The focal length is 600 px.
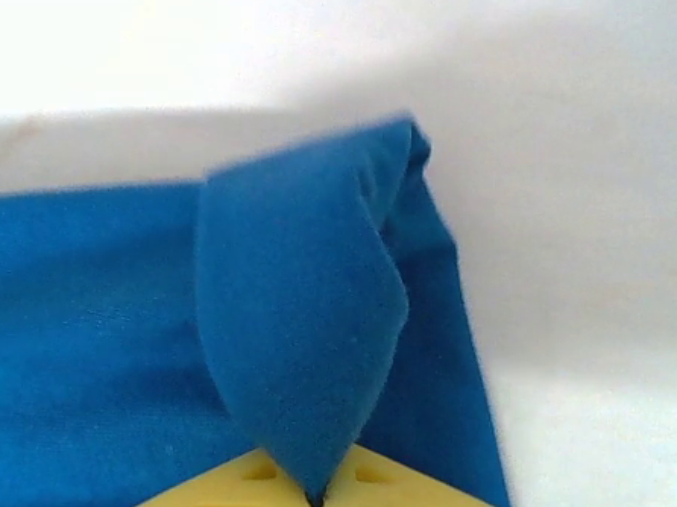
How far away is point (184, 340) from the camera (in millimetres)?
142

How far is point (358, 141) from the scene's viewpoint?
133 mm

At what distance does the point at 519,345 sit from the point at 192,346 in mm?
78

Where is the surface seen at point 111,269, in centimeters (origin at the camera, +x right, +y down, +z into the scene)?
(-5.5, 0.4, 14.3)

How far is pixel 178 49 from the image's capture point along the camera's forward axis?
148 millimetres

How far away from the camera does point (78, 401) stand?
0.142 metres

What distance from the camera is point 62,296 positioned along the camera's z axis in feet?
0.471

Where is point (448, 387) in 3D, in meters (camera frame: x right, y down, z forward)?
(0.025, 0.031, 0.137)

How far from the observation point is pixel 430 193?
138 mm

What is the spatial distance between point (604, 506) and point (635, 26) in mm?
111

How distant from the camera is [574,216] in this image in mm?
141

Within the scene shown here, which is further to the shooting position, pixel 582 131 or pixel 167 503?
pixel 582 131

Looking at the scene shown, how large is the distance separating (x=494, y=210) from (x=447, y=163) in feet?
0.051

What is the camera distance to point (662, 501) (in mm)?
138

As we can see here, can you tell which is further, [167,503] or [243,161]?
[243,161]

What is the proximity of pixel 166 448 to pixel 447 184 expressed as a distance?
0.300 ft
